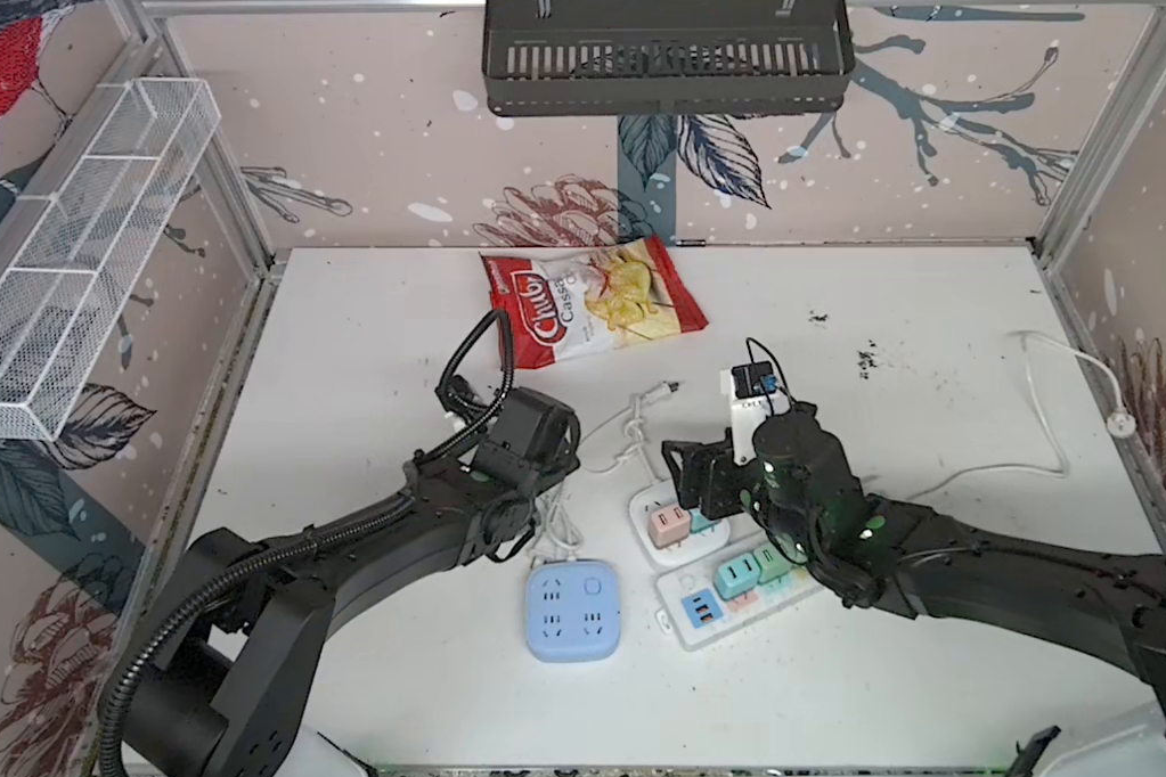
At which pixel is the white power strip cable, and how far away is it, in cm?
(1120, 424), 101.7 cm
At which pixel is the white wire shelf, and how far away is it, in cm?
(143, 148), 92.0 cm
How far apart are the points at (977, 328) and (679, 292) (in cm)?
40.9
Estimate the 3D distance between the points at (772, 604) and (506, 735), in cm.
30.1
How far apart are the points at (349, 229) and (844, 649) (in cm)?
88.3
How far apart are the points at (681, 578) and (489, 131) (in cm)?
63.5
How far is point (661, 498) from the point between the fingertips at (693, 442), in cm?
11.1
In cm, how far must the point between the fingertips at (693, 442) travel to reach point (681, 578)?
14.9
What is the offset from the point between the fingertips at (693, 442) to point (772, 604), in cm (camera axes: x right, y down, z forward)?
8.2, 16.9, 0.0
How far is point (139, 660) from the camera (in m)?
0.410
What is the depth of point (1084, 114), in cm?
109.7
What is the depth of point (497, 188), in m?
1.201
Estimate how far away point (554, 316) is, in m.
1.096
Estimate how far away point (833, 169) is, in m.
1.180
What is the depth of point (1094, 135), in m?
1.114
